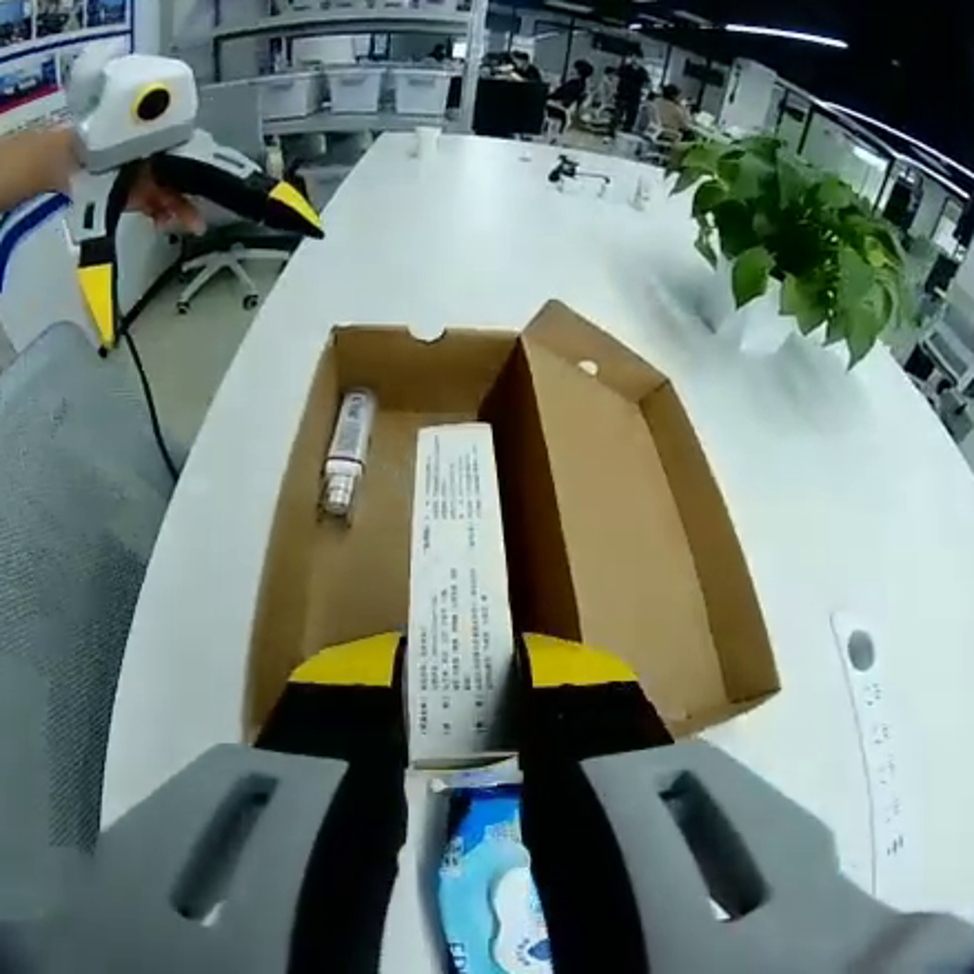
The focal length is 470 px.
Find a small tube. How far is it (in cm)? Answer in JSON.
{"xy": [347, 453], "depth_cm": 34.1}
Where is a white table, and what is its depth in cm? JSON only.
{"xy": [861, 487], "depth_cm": 40.8}
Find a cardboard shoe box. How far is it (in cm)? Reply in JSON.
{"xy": [515, 520], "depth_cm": 32.2}
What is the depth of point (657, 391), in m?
0.41
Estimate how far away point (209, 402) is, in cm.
147.7
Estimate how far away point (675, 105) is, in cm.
412.4
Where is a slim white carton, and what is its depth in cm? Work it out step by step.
Position in the image: (458, 575)
Edges: (409, 598), (507, 596)
Apparent size = √((507 − 409)² + (598 − 596)²) = 98 px
Physical size ≈ 2.7 cm
Depth = focal length × physical size / apparent size = 470 × 2.7 / 98 = 12.9 cm
